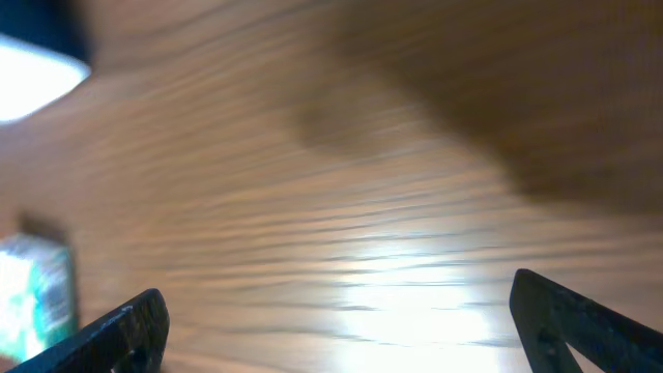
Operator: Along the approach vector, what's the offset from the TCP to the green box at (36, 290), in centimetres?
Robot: 8.4
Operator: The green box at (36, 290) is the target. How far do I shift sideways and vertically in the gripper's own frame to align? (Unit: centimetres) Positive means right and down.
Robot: [-17.8, 7.1]
